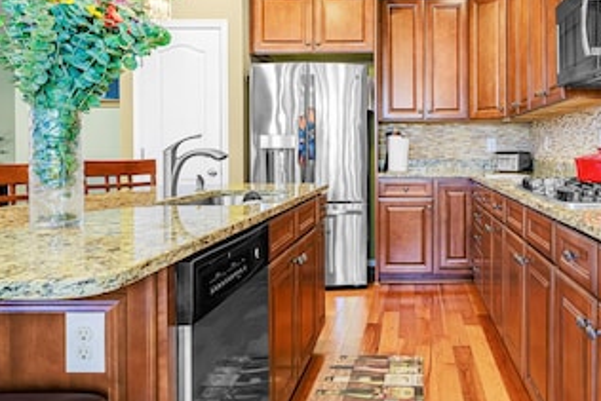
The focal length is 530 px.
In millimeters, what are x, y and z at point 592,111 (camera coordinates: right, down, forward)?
(1808, -548, 2957)

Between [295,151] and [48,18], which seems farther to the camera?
[295,151]

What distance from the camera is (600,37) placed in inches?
71.5

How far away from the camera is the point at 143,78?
4.43 metres

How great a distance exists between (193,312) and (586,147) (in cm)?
283

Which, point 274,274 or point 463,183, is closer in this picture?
point 274,274

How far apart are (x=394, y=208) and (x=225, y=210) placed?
260cm

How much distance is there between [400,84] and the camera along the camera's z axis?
4351 millimetres

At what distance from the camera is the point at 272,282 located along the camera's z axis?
1.85 meters

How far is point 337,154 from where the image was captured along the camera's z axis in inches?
162

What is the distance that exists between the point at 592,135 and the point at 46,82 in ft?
9.38

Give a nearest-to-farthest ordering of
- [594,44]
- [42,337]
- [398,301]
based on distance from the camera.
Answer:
[42,337] < [594,44] < [398,301]

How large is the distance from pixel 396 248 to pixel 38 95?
317cm

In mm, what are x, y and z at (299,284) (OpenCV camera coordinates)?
(19, 343, 2296)

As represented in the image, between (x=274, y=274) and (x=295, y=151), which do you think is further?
(x=295, y=151)

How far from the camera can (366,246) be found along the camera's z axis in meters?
4.19

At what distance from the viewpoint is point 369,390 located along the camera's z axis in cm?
243

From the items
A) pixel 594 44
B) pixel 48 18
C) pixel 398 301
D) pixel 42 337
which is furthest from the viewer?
pixel 398 301

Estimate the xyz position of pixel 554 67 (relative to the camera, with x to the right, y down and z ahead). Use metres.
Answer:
(1.38, -0.72, 2.62)

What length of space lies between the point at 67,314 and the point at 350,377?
5.75 feet

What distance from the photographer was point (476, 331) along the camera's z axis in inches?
121

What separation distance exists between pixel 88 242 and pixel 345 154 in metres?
3.01

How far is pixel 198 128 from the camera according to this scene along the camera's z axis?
442 centimetres
